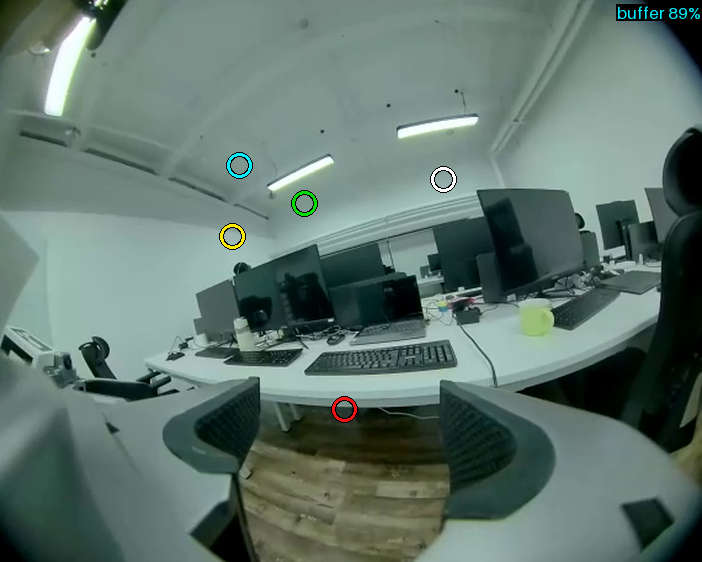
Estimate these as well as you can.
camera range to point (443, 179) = 3.31 m
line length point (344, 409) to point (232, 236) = 3.60 m
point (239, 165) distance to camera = 2.74 m
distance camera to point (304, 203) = 4.12 m
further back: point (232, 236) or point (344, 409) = point (232, 236)
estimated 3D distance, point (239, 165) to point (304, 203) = 1.67 m
